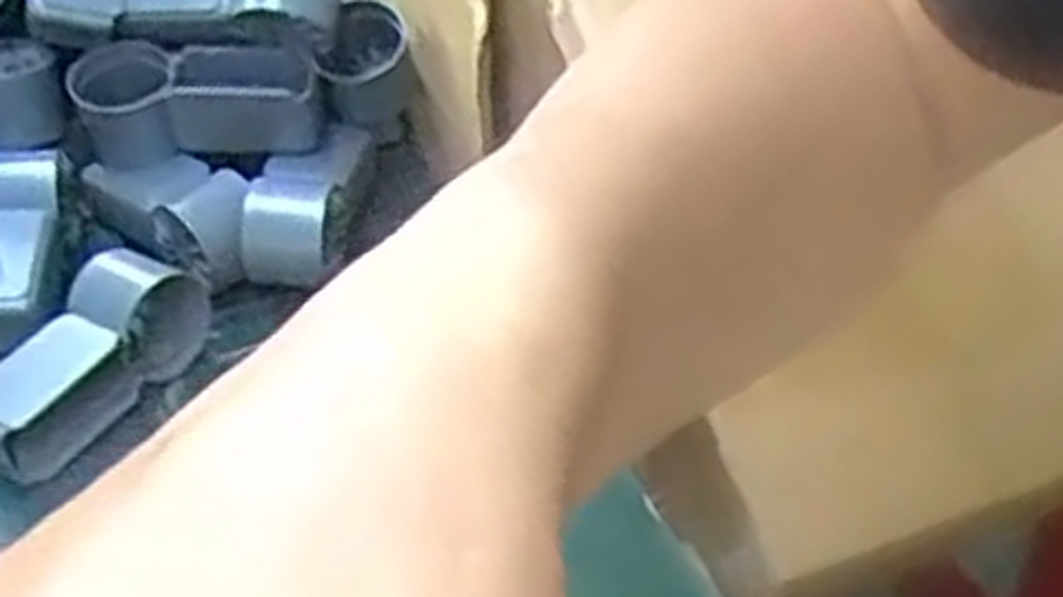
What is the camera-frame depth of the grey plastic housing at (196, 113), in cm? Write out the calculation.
Edge pixels: (74, 108), (320, 87)
Actual size across the line of sight ≈ 9.5 cm
Apparent size = √((320 - 74)² + (108 - 87)²) = 247 px
Focal length ≈ 1470 px
Depth = focal length × actual size / apparent size = 1470 × 9.5 / 247 = 56.5 cm
